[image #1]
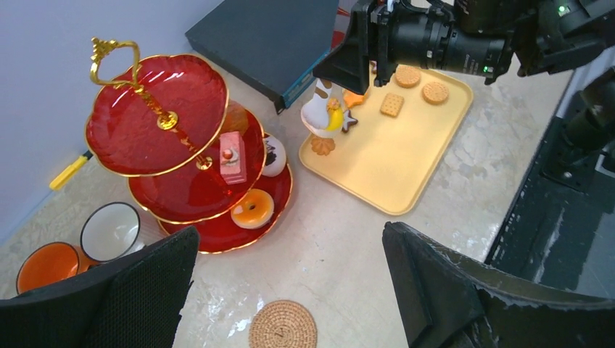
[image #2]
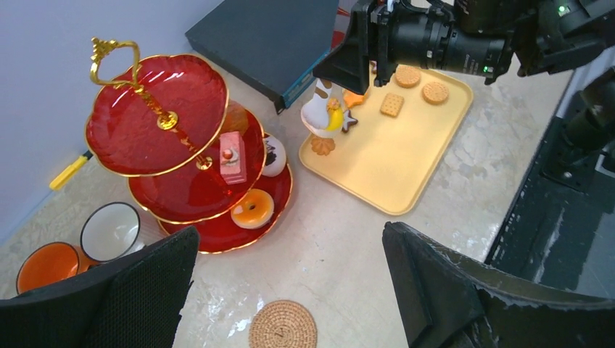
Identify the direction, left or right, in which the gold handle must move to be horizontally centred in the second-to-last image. right
